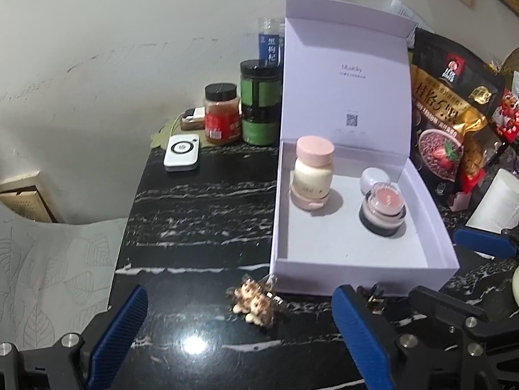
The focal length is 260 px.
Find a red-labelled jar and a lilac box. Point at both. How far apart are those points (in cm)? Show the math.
Red-labelled jar: pixel (222, 103), depth ~ 43.5 cm
Lilac box: pixel (347, 69), depth ~ 35.1 cm
Offset across the image ~ 20.8 cm
Depth offset = 43.5 - 35.1 = 8.4 cm
Straight-line distance = sqrt(offset across the image**2 + depth offset**2) = sqrt(20.8**2 + 8.4**2) = 22.4 cm
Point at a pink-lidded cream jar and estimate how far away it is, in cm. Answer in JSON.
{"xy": [382, 213], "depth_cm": 31.2}
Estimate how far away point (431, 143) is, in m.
0.35
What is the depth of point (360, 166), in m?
0.40
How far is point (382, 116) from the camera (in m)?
0.36
